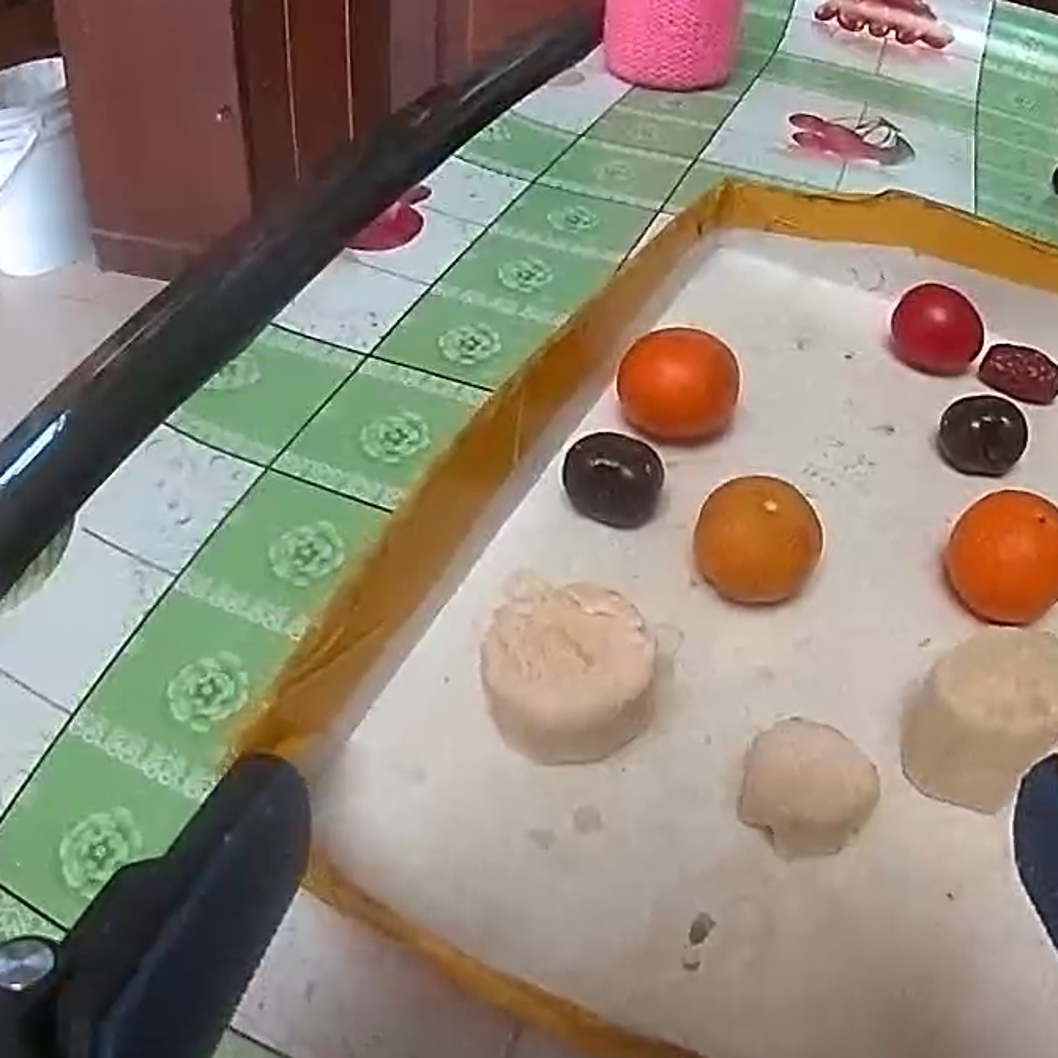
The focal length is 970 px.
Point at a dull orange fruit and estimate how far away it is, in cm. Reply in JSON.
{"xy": [756, 541], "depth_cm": 23.1}
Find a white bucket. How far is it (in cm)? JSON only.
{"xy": [11, 122], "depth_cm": 137.5}
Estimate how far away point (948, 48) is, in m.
0.58
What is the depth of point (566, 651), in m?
0.19
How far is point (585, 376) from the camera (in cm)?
27.9
